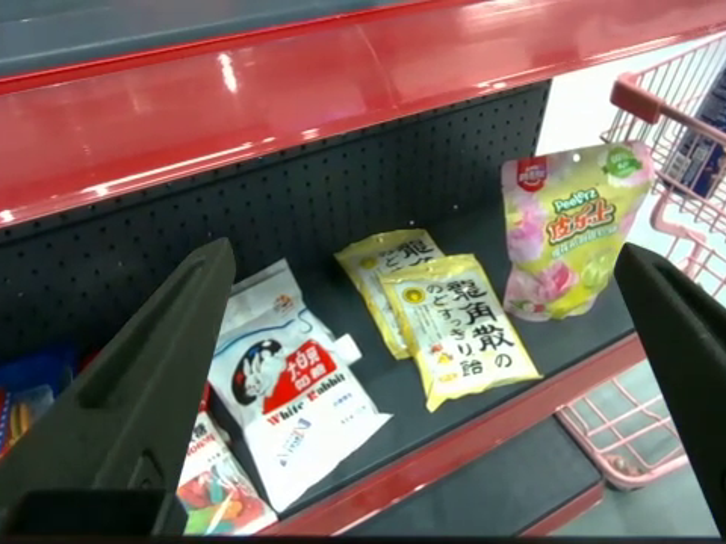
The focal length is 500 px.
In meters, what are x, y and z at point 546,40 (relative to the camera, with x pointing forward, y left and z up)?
(0.209, -0.079, 0.099)

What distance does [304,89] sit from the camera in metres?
0.18

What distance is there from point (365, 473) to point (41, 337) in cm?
38.7

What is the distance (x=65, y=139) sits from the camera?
0.16 metres

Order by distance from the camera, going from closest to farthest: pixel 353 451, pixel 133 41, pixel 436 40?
pixel 133 41, pixel 436 40, pixel 353 451

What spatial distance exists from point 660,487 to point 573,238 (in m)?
0.71

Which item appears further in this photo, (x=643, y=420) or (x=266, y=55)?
(x=643, y=420)

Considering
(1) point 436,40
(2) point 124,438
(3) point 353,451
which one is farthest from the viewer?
(3) point 353,451

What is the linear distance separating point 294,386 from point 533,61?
386 mm

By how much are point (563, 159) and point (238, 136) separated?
0.42 metres

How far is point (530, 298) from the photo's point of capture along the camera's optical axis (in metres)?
0.57

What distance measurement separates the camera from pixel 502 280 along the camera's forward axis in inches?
24.85

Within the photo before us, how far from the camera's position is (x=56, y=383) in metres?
0.53

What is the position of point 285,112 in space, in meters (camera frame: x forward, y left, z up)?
(0.179, 0.027, 0.057)

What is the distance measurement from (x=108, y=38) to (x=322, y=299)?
18.97 inches

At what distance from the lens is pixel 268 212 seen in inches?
23.58

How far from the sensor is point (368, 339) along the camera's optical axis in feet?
1.92

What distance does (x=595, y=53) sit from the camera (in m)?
0.22

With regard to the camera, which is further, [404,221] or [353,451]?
[404,221]

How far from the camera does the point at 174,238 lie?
22.26 inches

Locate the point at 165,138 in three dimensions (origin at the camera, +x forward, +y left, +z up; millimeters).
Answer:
(168, 65, 44)

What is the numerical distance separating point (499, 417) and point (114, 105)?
482 mm

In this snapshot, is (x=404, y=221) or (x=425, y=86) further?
(x=404, y=221)
